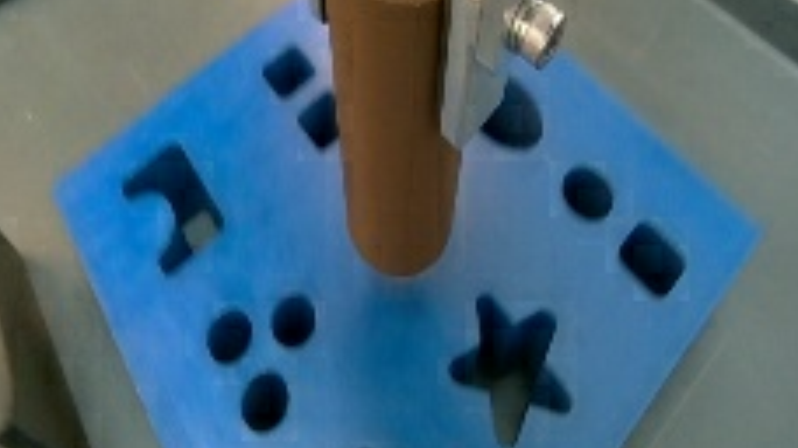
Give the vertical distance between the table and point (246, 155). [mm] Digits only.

49

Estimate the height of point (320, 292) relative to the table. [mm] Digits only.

49

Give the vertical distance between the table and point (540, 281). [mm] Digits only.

50

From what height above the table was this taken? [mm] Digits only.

258

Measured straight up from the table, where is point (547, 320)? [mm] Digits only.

46

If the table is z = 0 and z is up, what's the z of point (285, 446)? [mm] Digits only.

50

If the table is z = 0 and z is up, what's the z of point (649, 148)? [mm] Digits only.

49

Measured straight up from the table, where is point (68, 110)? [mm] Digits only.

0

